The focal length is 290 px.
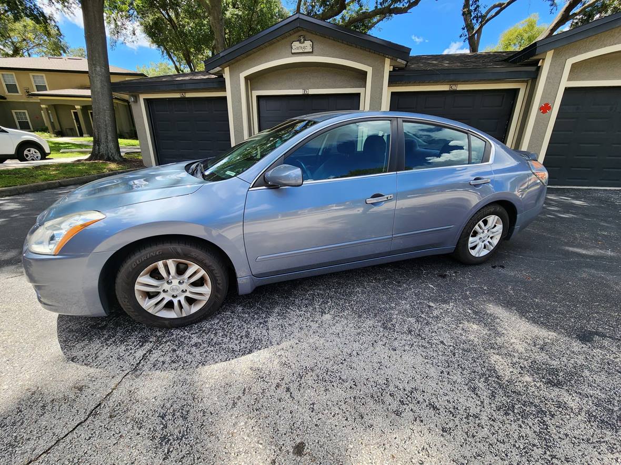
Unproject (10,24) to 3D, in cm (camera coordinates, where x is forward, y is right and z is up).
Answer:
(2080, -2160, 1500)

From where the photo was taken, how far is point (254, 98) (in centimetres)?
798

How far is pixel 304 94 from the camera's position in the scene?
779cm

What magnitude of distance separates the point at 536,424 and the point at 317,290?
5.76 feet

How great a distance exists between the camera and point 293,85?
7.76m

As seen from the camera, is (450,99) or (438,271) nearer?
(438,271)

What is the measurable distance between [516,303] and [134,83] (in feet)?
33.0

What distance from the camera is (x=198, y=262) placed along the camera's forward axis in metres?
2.16

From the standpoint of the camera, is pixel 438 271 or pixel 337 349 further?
pixel 438 271

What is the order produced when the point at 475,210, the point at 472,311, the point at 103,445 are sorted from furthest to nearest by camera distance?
1. the point at 475,210
2. the point at 472,311
3. the point at 103,445

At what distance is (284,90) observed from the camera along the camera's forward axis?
7.81m

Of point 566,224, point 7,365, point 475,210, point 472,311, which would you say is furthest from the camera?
point 566,224

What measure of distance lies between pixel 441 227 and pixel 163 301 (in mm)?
2568

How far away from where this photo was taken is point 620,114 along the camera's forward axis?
6699 mm

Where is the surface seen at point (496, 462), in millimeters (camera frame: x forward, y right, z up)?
(1377, 886, -1096)

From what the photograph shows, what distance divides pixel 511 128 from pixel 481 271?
6.27 m

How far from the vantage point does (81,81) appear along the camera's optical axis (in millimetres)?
24000

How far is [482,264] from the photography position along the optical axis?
3.32 m

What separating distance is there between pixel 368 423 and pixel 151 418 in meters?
1.18

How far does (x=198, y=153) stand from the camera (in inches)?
355

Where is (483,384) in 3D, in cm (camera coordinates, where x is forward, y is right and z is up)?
(179, 107, -94)

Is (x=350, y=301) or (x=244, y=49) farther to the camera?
(x=244, y=49)

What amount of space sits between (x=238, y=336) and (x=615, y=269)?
407 centimetres
